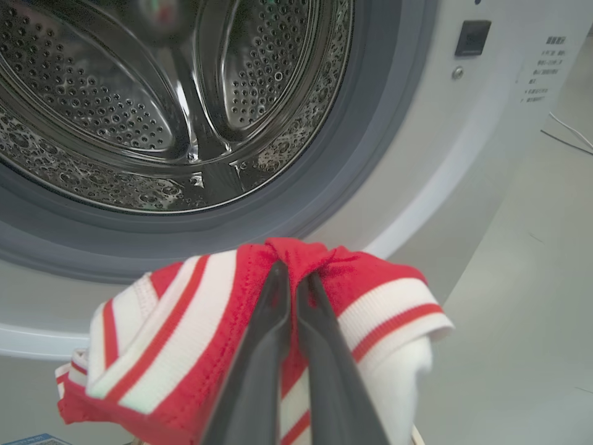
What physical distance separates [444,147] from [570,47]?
0.319 ft

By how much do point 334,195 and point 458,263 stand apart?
198 mm

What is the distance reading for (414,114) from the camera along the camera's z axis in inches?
8.33

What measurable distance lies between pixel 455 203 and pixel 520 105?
8.4 cm

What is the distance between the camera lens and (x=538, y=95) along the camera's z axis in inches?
8.41

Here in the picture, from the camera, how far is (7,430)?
0.894ft

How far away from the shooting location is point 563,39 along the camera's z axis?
19.3 centimetres

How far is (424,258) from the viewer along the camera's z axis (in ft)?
1.000

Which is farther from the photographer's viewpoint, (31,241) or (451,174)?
(451,174)

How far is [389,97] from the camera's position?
0.646 feet

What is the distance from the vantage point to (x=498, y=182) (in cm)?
26.3

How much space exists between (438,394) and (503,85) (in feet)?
1.699

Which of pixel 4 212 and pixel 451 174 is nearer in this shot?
pixel 4 212

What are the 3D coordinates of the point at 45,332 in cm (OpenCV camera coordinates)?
(-19.3, 8.5, 21.7)

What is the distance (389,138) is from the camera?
21.7 cm

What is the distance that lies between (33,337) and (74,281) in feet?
0.190

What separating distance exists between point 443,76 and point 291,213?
138 millimetres

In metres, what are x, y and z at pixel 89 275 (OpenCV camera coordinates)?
(-0.149, 0.039, 0.209)

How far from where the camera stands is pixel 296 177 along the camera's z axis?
0.810 ft

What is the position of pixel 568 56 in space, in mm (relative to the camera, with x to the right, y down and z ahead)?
(185, -113, 203)
